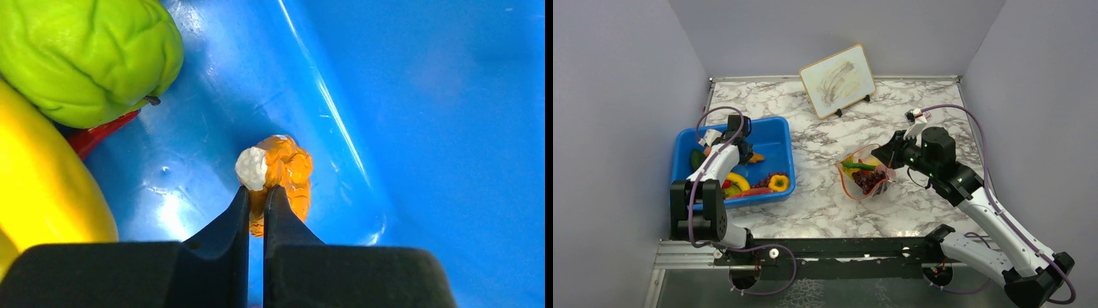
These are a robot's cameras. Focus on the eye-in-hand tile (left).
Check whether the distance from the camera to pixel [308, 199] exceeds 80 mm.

yes

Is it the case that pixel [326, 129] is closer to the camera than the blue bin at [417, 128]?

no

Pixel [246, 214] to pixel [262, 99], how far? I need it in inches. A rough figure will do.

Measured in 3D, the distance from pixel [246, 214] to pixel [262, 99] is 4 in.

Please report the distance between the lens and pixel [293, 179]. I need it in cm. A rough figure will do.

The distance between the lens and pixel [293, 179] is 16 cm.

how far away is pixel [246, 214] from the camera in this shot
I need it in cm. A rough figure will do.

Seen from the camera, pixel [246, 214] lies at a depth of 10 cm.

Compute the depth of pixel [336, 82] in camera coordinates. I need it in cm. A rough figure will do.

Pixel [336, 82] appears at a camera distance of 18 cm.

